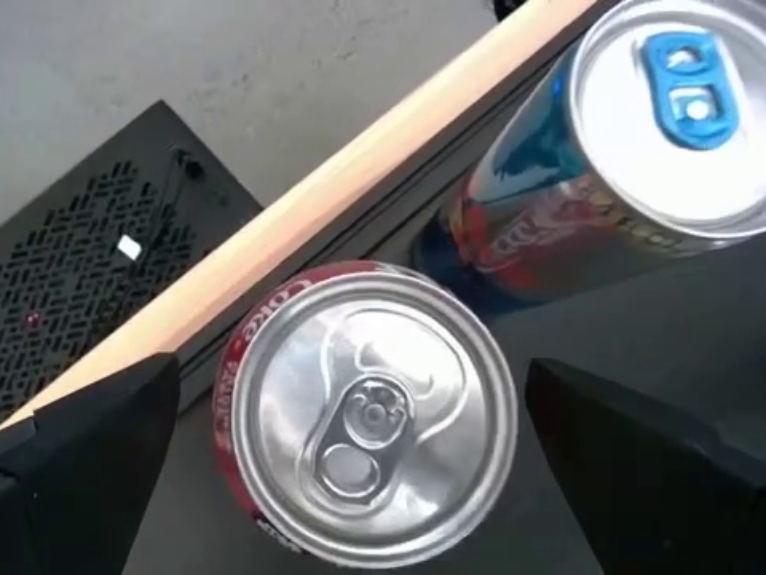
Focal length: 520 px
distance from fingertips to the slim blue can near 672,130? 3 inches
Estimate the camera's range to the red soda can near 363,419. 4 inches
